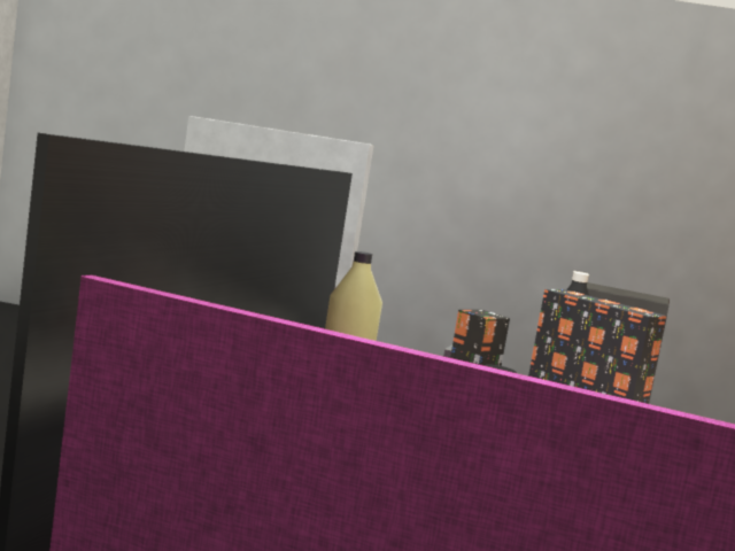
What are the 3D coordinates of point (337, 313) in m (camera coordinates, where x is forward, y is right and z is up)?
(1.341, -0.049, -0.063)

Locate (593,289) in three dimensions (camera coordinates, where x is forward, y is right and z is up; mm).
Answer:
(2644, 736, -47)

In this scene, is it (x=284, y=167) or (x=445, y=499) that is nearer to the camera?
(x=445, y=499)

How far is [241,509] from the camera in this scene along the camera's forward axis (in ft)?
3.472

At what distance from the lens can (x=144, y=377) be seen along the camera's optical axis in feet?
3.596

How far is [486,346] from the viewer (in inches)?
63.01

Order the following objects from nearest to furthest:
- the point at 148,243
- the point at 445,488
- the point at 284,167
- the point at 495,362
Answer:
the point at 445,488, the point at 148,243, the point at 495,362, the point at 284,167

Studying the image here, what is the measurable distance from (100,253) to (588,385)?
2.626ft

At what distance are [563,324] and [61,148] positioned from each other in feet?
2.697

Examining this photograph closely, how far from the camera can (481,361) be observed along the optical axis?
160.1 cm

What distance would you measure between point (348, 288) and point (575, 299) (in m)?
0.378

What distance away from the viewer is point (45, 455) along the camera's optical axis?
1246 mm

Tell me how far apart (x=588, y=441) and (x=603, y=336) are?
0.446 meters

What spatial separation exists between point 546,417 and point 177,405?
0.478m

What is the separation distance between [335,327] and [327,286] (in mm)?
807

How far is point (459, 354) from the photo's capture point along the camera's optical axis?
64.38 inches

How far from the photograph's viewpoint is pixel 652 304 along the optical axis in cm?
258.0

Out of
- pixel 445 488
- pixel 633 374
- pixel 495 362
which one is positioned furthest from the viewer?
pixel 495 362

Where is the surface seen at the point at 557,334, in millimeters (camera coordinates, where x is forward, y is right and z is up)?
(1375, 322, -100)

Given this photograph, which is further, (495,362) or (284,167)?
(284,167)

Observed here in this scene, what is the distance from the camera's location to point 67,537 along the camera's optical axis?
116.0cm

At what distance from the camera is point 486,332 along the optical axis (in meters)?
1.592
